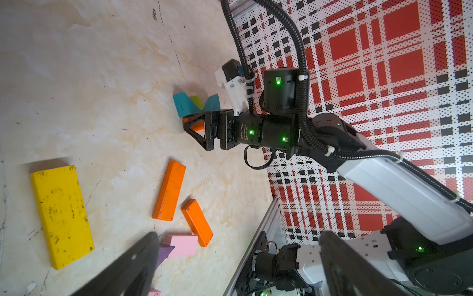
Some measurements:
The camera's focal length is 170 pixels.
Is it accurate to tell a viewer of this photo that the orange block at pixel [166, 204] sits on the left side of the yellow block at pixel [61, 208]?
No.
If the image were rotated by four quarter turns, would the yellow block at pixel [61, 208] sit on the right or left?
Left.
